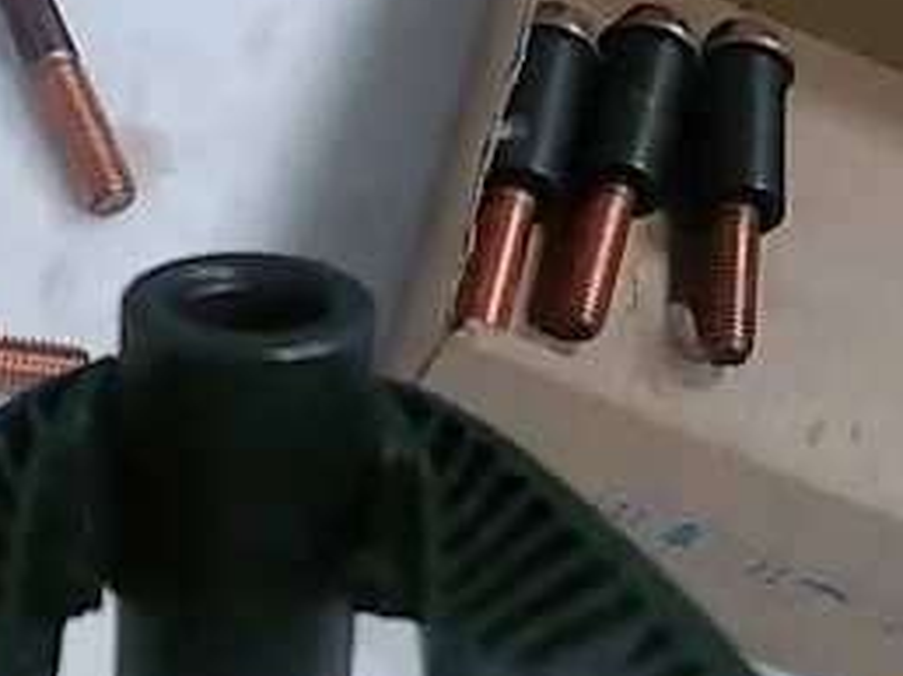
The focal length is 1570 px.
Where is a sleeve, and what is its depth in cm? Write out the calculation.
Location: (239, 499)
Edges: (121, 516), (373, 520)
Size in the image = sqrt((373 - 121)**2 + (520 - 516)**2) = 252 px
Physical size ~ 1.9 cm
Distance from the camera = focal length * physical size / size in the image = 1570 * 1.9 / 252 = 11.8 cm
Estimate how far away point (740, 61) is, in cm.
29.5
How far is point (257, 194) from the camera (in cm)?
27.7
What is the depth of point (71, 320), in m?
0.255
